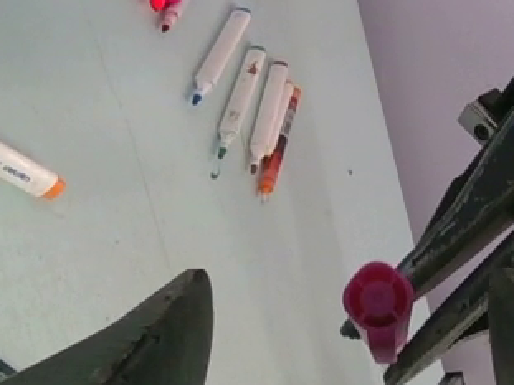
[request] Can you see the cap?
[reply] yep
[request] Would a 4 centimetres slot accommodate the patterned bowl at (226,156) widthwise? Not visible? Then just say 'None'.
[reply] None
